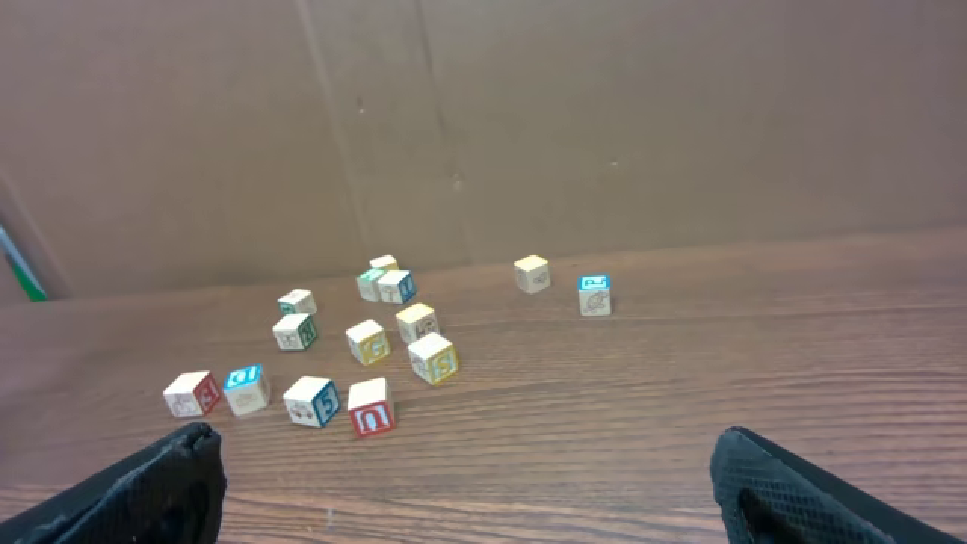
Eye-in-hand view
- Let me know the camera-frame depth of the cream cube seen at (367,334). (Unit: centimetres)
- 47.6 cm
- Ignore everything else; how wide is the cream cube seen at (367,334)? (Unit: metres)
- 0.036 m
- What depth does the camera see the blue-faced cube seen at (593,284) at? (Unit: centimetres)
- 48.0 cm
